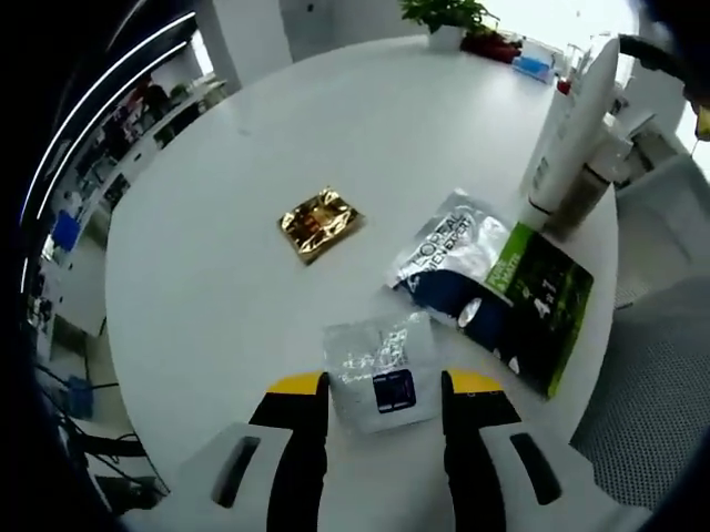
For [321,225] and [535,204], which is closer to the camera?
[535,204]

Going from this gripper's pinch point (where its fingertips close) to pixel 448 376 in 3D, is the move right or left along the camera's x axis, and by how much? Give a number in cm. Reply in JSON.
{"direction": "right", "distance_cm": 3.5}

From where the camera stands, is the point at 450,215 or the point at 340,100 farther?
the point at 340,100

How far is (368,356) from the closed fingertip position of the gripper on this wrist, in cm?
0.4

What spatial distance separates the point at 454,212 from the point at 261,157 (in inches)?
10.40

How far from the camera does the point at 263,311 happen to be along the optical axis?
6.59 inches

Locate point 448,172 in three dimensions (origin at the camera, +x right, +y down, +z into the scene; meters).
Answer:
(0.073, -0.101, 0.214)

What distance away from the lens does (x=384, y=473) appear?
10.8 centimetres

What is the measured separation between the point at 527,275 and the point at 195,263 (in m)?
0.316

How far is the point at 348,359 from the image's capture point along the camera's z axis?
0.126 metres

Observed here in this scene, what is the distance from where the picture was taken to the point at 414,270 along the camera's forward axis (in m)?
0.168

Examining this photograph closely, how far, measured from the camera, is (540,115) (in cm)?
28.5

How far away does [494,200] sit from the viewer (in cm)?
19.3

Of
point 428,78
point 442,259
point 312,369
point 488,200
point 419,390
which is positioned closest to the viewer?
point 419,390

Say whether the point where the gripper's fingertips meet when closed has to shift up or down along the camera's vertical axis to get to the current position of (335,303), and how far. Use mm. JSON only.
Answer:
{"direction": "up", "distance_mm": 29}

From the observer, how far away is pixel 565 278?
5.86 inches

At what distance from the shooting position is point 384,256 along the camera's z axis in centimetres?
17.8

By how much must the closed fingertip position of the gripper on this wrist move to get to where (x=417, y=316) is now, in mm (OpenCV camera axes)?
(27, -25, 12)

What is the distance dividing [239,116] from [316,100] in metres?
0.221

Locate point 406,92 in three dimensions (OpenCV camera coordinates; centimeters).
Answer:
(5.3, -32.2, 32.6)

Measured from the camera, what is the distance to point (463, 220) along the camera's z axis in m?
0.184

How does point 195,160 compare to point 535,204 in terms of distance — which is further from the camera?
point 195,160

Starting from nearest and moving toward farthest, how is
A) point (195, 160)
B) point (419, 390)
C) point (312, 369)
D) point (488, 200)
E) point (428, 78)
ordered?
point (419, 390) → point (312, 369) → point (488, 200) → point (195, 160) → point (428, 78)

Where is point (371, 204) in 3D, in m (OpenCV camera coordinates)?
(-0.005, -0.061, 0.203)

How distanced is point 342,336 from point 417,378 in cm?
5.0

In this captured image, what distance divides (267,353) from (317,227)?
111 millimetres

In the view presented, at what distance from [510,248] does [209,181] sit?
397 millimetres
